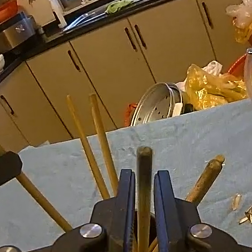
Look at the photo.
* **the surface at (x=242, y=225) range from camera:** 29 cm
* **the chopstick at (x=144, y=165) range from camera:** 12 cm
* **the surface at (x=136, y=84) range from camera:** 158 cm
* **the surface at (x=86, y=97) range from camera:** 171 cm
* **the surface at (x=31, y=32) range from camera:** 163 cm
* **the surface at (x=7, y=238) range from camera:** 44 cm
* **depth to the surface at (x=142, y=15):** 132 cm
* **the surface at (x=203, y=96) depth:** 77 cm
